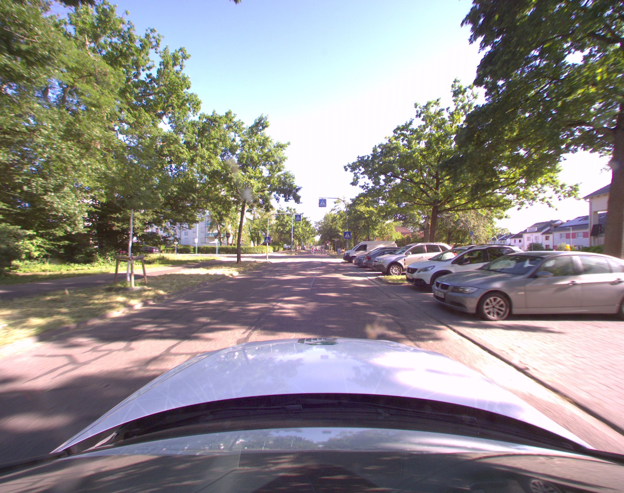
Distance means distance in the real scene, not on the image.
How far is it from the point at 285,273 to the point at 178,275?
5.45 m

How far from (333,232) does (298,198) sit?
3854 cm

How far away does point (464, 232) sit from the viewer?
3590 cm

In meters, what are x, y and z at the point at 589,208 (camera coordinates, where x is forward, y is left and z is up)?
(25.69, -29.81, 4.01)

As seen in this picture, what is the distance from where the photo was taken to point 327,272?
1428 cm

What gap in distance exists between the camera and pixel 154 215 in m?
17.5

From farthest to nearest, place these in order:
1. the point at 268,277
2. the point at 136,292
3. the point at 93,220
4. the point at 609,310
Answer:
the point at 93,220 → the point at 268,277 → the point at 136,292 → the point at 609,310

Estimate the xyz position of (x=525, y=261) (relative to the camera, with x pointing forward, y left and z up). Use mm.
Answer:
(6277, -5592, -387)

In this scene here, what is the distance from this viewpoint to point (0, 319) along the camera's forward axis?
14.7 ft

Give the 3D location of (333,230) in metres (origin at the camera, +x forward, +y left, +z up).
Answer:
(58.86, -5.28, 3.72)

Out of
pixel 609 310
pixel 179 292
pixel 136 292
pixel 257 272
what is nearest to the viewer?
pixel 609 310

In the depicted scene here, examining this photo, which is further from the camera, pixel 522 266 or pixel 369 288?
pixel 369 288

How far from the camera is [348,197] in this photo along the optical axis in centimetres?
3571

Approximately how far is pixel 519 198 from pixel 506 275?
50.8ft

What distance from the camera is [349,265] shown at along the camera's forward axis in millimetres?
20577

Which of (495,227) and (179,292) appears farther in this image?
(495,227)

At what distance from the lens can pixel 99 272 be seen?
509 inches

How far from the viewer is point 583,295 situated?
486 centimetres

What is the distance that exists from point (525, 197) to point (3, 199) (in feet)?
105

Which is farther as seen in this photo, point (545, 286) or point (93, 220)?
point (93, 220)

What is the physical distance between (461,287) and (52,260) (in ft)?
79.8

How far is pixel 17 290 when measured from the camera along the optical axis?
769 centimetres

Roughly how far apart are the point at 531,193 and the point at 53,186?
25922mm
